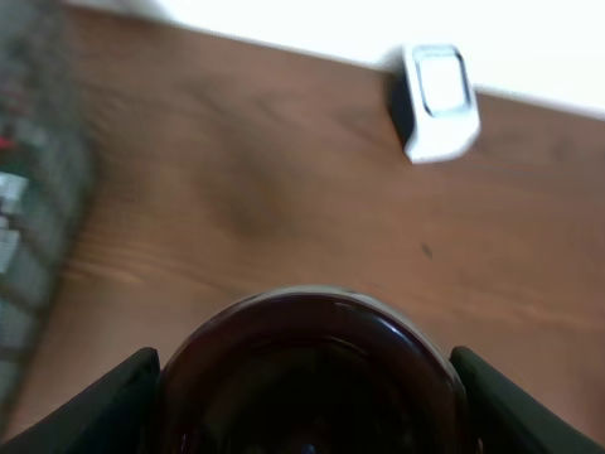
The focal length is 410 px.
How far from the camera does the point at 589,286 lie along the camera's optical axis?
1.750 feet

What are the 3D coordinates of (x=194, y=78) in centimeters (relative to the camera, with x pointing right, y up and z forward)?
(-13.7, 18.8, 51.6)

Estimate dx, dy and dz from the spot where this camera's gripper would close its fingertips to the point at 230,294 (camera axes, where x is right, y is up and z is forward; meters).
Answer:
(-0.073, -0.037, 0.331)

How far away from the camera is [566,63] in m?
0.570

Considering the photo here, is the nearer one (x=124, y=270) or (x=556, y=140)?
(x=124, y=270)

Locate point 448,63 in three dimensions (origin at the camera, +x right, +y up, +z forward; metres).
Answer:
(0.178, 0.200, 0.503)

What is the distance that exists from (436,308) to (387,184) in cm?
16.2

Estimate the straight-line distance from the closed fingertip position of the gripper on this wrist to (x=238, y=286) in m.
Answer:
0.344

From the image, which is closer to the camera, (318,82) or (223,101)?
(223,101)

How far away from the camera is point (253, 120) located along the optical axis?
51.3 cm

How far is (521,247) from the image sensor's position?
0.532 meters

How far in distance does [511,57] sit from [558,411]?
0.454 meters

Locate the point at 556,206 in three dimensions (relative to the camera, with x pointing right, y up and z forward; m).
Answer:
(0.353, 0.029, 0.573)

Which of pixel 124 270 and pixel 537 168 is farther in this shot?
pixel 537 168

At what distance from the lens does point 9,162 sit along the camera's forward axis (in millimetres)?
372

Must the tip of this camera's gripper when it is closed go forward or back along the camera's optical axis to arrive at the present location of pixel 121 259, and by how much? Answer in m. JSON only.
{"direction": "forward", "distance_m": 0.319}

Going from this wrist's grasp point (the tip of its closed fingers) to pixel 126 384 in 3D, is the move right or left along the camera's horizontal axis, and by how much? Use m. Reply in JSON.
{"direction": "left", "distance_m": 0.030}

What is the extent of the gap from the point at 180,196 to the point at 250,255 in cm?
10.3

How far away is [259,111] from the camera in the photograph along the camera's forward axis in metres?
0.519

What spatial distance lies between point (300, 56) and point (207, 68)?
132 millimetres

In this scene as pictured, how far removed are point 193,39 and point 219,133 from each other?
0.483 ft

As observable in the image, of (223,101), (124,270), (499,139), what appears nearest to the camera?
(124,270)

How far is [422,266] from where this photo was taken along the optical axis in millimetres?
491

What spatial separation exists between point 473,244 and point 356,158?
0.183m

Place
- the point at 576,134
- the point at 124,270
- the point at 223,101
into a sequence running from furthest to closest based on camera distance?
1. the point at 576,134
2. the point at 223,101
3. the point at 124,270

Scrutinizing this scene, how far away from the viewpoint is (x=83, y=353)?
0.374 meters

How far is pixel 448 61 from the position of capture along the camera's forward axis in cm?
50.3
